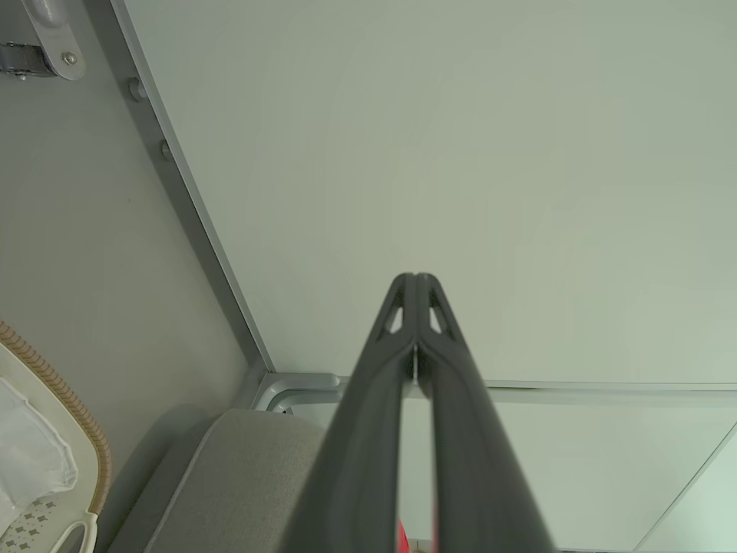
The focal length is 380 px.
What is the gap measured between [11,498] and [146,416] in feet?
0.861

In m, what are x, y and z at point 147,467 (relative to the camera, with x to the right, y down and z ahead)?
(-0.367, 0.319, 0.656)

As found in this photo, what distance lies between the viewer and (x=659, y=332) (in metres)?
0.659

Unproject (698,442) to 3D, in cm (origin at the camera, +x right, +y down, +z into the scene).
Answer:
(80.1, 40.7, 82.2)

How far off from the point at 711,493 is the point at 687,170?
102.2 cm

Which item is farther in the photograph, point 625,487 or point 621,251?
point 625,487

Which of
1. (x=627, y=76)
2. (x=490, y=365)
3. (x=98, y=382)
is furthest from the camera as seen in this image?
(x=490, y=365)

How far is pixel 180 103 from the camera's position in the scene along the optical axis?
57.3cm

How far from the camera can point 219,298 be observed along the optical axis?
0.855 m

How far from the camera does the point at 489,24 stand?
43.7 centimetres

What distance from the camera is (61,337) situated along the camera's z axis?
1.699 feet

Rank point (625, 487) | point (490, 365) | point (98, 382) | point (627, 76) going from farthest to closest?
point (625, 487) → point (490, 365) → point (98, 382) → point (627, 76)

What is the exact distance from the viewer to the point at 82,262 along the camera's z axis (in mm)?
548

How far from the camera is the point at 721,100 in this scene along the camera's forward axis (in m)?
0.421

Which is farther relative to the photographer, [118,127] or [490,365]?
[490,365]

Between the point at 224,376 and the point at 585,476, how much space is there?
0.996 m

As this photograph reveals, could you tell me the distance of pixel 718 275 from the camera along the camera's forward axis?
0.563 m

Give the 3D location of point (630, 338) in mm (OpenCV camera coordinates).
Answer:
(512, 122, 683)

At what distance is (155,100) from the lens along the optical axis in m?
0.579

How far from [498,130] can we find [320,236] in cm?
34.3

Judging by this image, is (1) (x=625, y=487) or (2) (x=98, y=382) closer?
(2) (x=98, y=382)

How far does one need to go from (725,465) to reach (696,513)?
28.1 centimetres

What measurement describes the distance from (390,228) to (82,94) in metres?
0.484
